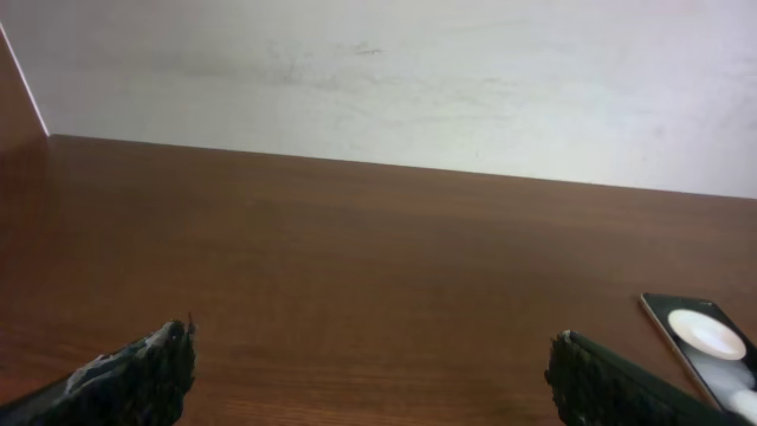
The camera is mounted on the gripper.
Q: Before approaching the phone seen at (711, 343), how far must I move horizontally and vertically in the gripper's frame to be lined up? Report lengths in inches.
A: right by 11.5 in and down by 6.9 in
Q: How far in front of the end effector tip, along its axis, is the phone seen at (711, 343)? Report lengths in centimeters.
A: 17.9 cm
